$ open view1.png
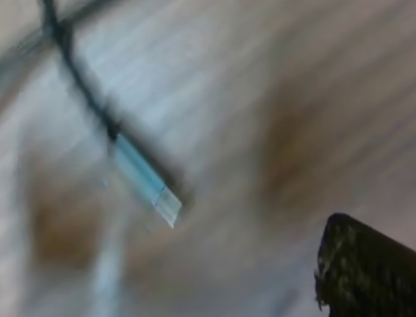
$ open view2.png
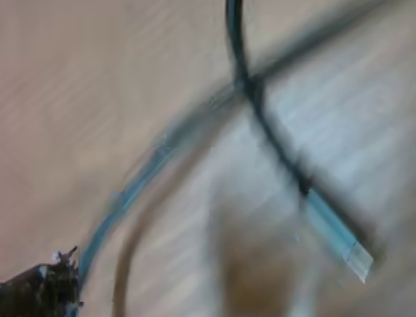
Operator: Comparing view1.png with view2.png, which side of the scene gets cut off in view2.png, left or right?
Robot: right
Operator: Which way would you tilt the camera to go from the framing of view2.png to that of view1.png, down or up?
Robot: down
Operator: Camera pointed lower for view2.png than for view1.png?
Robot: no
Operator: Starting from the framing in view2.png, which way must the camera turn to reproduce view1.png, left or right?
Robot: right
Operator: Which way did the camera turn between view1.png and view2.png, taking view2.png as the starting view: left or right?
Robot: right
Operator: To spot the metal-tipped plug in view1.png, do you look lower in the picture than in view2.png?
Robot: no
